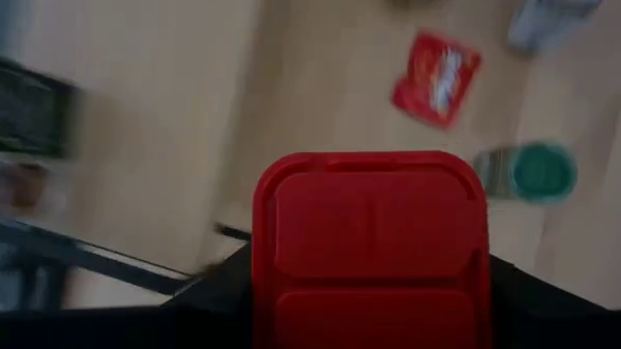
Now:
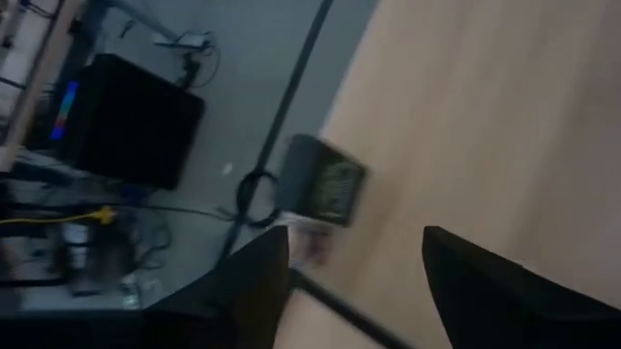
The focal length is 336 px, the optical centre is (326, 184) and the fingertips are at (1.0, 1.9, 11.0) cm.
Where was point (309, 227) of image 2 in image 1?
[4, 167]
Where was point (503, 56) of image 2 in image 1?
out of view
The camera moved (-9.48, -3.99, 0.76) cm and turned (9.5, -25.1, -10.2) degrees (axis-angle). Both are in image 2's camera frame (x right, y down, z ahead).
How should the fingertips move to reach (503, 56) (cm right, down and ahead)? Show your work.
Match in image 1: out of view, so can't triangulate
Estimated depth ~ 25.8 cm
Right of the camera ~ 13.8 cm
Down from the camera ~ -9.9 cm
Offset = (right, down, depth) - fingertips = (13.8, -9.9, 25.8) - (1.0, 1.9, 11.0) = (12.8, -11.8, 14.8) cm
Between the fingers? no
